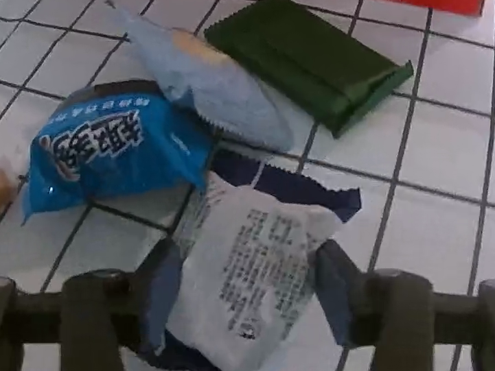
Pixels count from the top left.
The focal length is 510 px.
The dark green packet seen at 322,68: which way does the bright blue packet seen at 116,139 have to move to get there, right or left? right
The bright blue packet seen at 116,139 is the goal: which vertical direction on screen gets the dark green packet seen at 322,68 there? down
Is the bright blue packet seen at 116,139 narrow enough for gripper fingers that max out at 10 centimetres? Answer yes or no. yes
